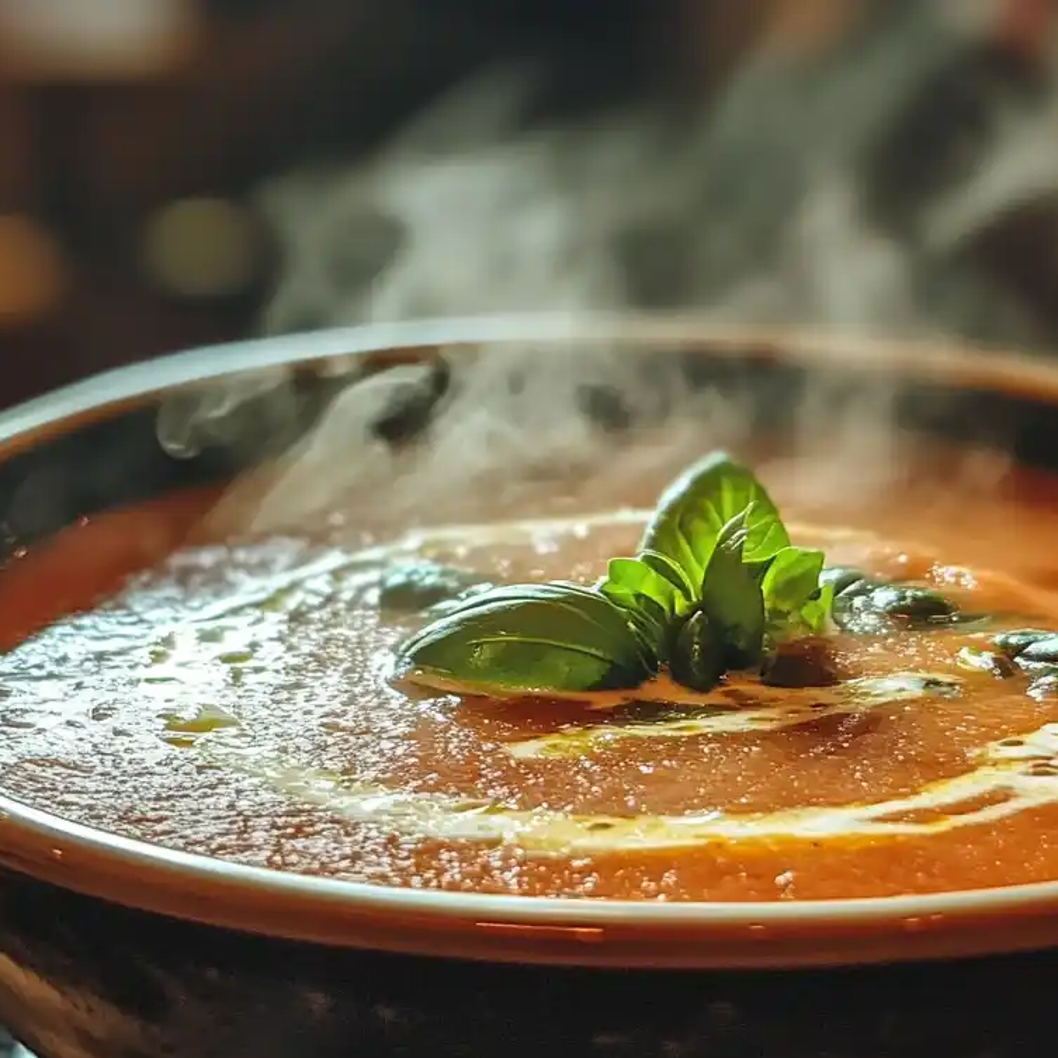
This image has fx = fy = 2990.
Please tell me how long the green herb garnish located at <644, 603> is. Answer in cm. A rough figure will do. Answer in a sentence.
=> Based on the photo, the length of the green herb garnish located at <644, 603> is estimated at 5 centimetres.
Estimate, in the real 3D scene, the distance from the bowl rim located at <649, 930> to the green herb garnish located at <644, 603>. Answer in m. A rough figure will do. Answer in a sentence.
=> Taking depth into account, the bowl rim located at <649, 930> and the green herb garnish located at <644, 603> are 0.09 metres apart.
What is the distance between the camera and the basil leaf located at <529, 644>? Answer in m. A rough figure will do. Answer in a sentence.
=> The basil leaf located at <529, 644> has a depth from the camera of 0.32 metres.
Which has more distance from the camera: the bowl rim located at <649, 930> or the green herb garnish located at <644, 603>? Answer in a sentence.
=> Comparing the green herb garnish located at <644, 603> with the bowl rim located at <649, 930>, the object at greater depth is the green herb garnish.
